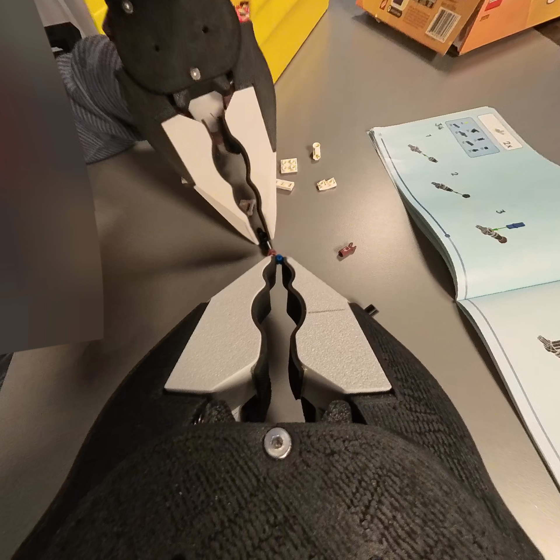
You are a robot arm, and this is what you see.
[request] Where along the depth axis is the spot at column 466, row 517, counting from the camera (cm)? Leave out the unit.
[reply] 4.0
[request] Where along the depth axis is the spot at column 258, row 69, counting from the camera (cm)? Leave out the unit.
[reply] 15.1
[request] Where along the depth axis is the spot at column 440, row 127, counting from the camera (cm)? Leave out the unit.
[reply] 23.7
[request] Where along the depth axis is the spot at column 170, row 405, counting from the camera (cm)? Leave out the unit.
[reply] 6.1
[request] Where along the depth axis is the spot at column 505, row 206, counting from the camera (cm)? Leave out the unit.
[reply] 17.5
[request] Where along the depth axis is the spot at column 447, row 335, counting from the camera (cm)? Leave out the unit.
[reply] 15.4
